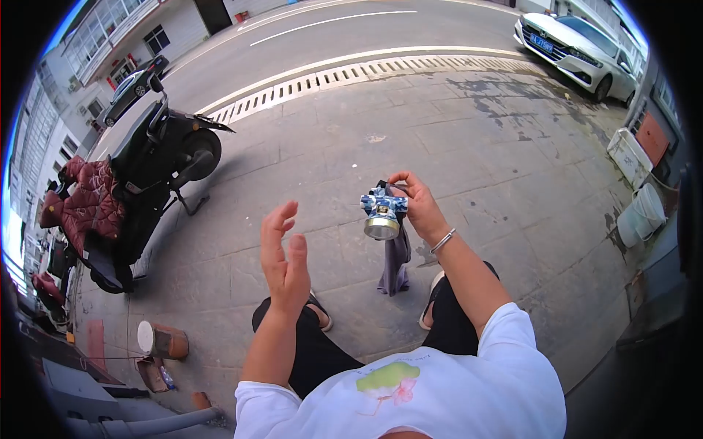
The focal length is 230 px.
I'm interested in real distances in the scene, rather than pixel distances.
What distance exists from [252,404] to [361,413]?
15.7 centimetres

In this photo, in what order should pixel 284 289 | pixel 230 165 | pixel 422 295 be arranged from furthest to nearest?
pixel 230 165
pixel 422 295
pixel 284 289

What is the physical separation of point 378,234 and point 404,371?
0.228m

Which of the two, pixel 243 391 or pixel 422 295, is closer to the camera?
pixel 243 391

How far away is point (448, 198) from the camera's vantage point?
3.410 feet

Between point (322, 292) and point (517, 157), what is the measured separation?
137.2 centimetres

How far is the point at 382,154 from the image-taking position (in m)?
1.274

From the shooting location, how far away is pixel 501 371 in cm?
17.9

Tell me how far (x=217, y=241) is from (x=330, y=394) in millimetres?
1167

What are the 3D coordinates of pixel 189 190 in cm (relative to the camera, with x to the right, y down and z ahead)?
(-118.6, -21.8, 135.4)

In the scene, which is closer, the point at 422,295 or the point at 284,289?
the point at 284,289

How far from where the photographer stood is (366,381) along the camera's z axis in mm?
287

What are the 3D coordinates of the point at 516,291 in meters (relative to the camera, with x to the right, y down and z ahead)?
(0.713, 0.303, 0.737)

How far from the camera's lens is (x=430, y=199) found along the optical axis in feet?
1.143

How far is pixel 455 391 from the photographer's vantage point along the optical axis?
7.52 inches

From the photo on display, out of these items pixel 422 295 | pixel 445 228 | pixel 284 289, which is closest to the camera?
pixel 284 289

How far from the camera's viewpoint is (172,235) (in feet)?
3.881

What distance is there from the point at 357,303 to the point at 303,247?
0.690 metres

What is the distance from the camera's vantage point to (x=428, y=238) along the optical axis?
356 mm

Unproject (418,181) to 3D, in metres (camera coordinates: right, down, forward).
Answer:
(0.113, -0.065, 0.359)

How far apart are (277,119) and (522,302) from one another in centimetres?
203.9

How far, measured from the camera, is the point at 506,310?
283 mm
